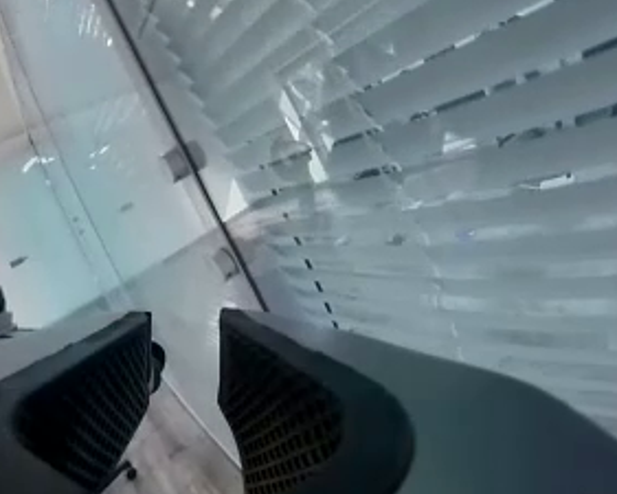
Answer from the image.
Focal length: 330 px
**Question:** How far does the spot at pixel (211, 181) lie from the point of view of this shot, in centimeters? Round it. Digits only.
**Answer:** 28

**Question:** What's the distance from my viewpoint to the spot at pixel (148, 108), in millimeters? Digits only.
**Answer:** 246

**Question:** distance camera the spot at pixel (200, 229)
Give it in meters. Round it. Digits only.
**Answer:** 0.29

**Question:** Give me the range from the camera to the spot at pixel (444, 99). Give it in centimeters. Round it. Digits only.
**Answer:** 13

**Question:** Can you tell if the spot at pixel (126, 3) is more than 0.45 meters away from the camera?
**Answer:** No.

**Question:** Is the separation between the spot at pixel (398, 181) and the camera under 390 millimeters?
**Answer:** Yes.

